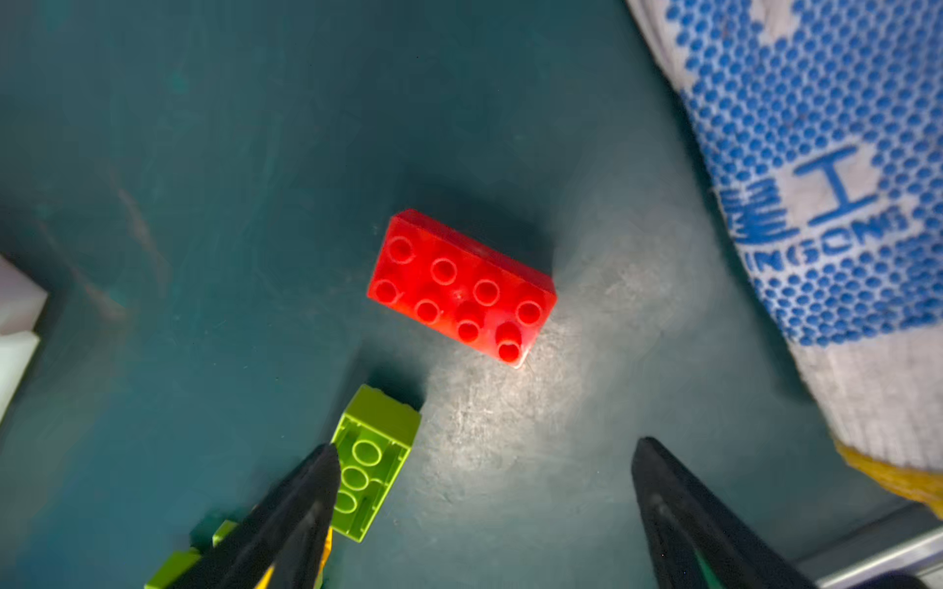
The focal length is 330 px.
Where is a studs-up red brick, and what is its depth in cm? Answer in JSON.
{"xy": [443, 279], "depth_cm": 11.8}
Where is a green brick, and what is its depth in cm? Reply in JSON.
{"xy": [378, 426], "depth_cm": 14.0}
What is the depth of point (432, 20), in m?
0.11
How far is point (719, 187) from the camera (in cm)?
11.1
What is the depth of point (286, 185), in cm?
13.6
